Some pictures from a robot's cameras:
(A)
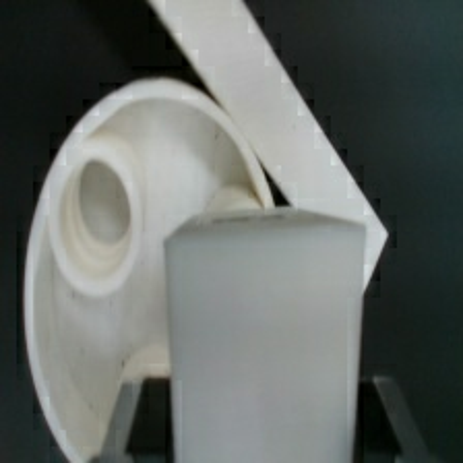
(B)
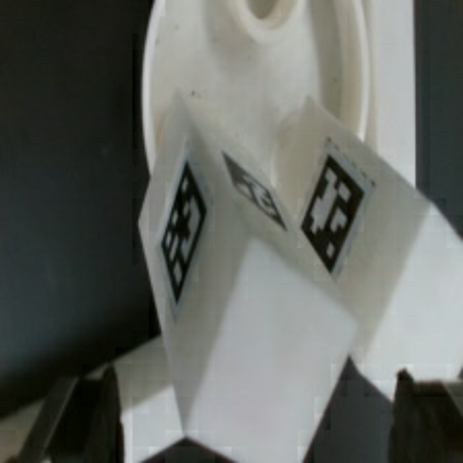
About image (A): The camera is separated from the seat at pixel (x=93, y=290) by 12.4 centimeters.
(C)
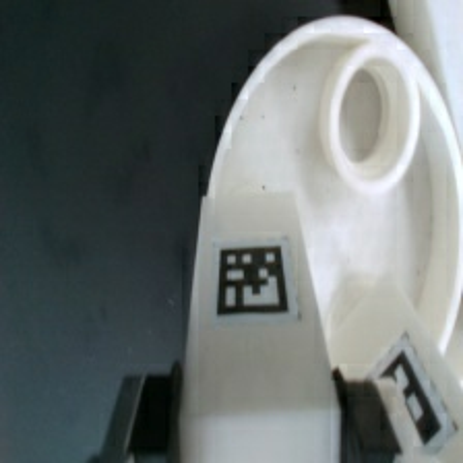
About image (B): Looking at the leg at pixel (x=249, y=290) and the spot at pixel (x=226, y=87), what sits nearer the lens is the leg at pixel (x=249, y=290).
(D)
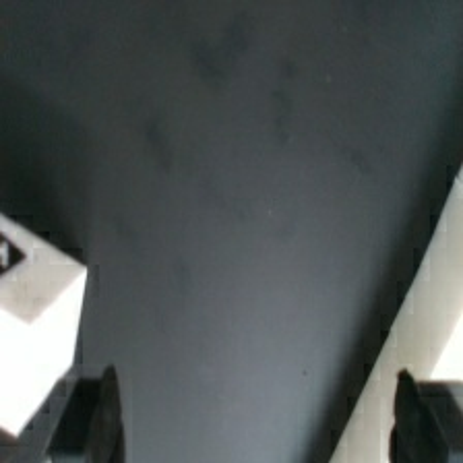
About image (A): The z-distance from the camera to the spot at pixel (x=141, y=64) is 14.3 centimeters.
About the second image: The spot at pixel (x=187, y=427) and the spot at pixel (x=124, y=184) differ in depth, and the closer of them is the spot at pixel (x=187, y=427).
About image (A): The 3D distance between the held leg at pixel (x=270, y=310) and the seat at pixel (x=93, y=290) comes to 8.1 centimeters.
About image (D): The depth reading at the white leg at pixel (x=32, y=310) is 13.6 centimeters.
